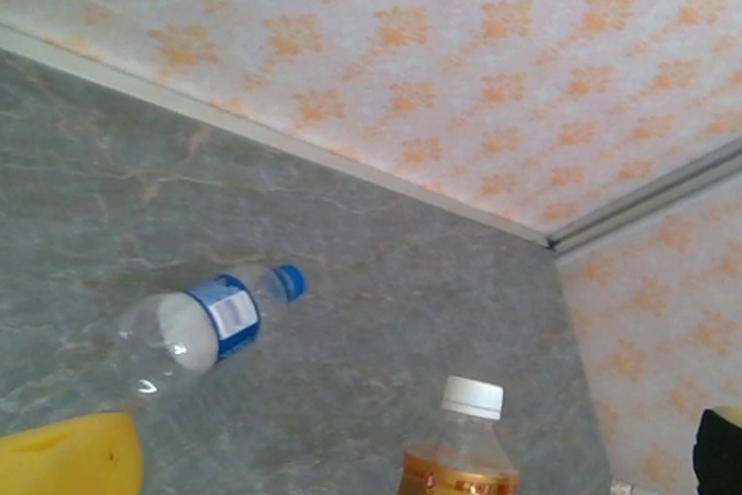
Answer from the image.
Q: If a card slides sideways across the lens and the white cap at (477,399) is still visible after the blue cap at (288,276) is hidden, which side did the card come from, left or right?
[A] left
[B] right
A: A
Q: In the horizontal range covered by the blue label at (227,304) and the white cap at (477,399), is the white cap at (477,399) at the left or right end?
[A] right
[B] left
A: A
Q: If this picture were rotated 90 degrees clockwise, which of the white cap at (477,399) or the blue cap at (288,276) would be further left?
[A] the blue cap
[B] the white cap
A: B
